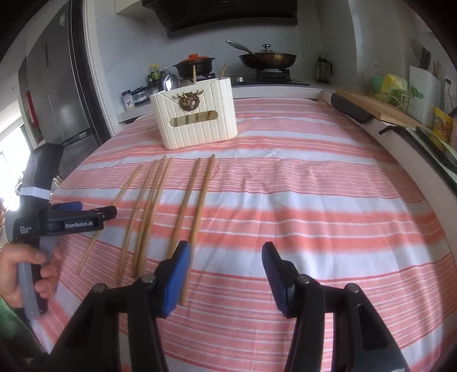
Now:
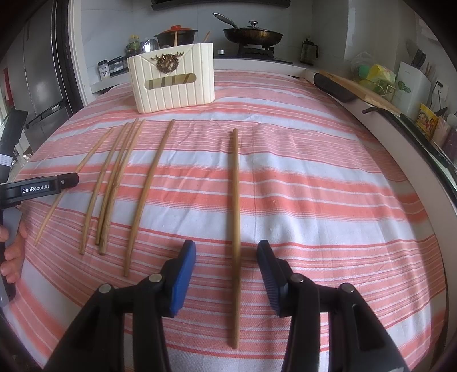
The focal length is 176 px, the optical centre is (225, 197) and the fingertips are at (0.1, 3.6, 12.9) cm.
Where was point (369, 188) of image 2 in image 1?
[385, 216]
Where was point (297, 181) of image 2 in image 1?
[315, 219]
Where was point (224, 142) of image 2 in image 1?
[248, 182]
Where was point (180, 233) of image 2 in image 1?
[208, 270]
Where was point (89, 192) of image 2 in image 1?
[124, 228]
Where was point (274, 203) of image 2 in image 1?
[292, 242]
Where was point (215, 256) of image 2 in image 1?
[238, 290]
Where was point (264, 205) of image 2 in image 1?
[284, 243]
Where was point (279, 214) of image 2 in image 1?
[297, 252]
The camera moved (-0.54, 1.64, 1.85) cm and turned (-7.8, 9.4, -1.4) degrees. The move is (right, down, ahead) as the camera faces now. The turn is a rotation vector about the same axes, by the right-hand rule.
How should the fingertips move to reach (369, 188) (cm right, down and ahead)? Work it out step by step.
Same point in image 1: (385, 216)
Lens distortion: too large to triangulate
Estimated depth ≈ 16.2 cm
Right of the camera ≈ 17.7 cm
Down from the camera ≈ -1.2 cm
From the fingertips = (right, down, depth) - fingertips = (17.7, -1.2, 16.2) - (0.1, 3.6, 12.9) = (17.6, -4.8, 3.3) cm
Between the fingers? no
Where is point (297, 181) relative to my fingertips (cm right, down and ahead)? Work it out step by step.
Same point in image 1: (315, 219)
Lens distortion: too large to triangulate
Estimated depth ≈ 16.7 cm
Right of the camera ≈ 7.3 cm
Down from the camera ≈ -1.6 cm
From the fingertips = (right, down, depth) - fingertips = (7.3, -1.6, 16.7) - (0.1, 3.6, 12.9) = (7.2, -5.2, 3.8) cm
Between the fingers? no
